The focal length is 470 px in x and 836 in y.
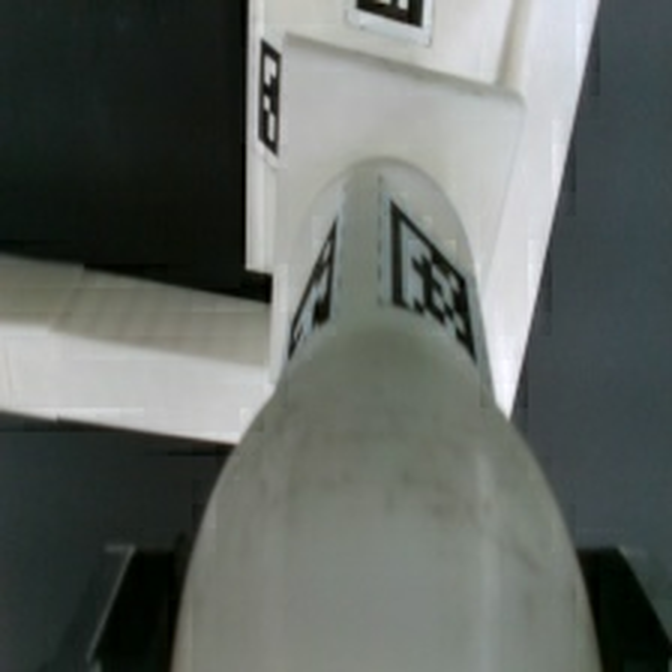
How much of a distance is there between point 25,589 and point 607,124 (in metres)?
0.291

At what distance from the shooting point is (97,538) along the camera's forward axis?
230 millimetres

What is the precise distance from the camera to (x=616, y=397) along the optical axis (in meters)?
0.220

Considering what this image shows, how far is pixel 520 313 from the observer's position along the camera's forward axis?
0.171 meters

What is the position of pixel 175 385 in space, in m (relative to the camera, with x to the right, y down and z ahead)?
(-0.061, 0.011, 0.175)

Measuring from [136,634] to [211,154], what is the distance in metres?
0.121

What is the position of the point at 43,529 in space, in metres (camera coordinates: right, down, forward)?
(-0.142, 0.054, 0.227)

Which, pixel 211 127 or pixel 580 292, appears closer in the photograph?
pixel 211 127

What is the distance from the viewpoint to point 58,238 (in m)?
0.189

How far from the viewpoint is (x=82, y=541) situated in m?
0.230

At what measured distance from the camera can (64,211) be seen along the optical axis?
18.6cm

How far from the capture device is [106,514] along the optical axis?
22.7 cm

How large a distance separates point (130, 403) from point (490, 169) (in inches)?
5.29

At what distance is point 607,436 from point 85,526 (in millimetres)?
250

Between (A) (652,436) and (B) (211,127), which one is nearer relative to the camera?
(B) (211,127)

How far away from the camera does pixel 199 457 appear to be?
8.66 inches

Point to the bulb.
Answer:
(376, 421)

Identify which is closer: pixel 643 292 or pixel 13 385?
pixel 13 385
